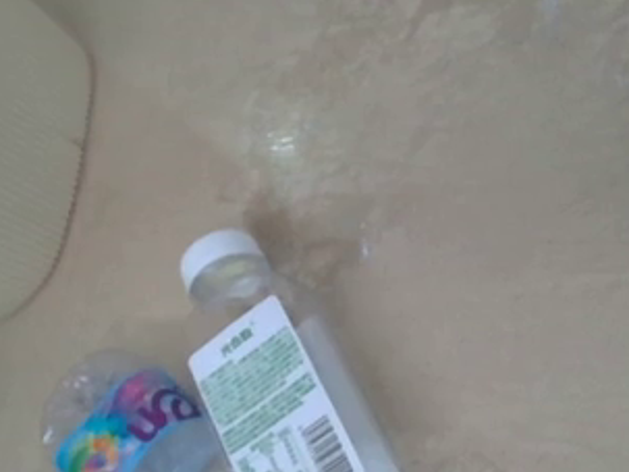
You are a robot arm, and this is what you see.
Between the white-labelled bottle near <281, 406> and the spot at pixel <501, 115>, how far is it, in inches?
6.5 inches.
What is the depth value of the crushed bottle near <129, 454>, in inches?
14.0 inches.
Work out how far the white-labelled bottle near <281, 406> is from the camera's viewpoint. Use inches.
13.2 inches.
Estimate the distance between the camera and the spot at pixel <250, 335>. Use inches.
14.0 inches.
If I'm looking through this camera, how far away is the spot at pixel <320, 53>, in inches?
17.7 inches.
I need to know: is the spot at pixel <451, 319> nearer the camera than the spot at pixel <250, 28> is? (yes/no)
Yes.
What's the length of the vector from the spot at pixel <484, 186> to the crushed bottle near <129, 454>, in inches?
7.8 inches.
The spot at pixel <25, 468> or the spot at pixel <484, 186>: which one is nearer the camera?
The spot at pixel <484, 186>.
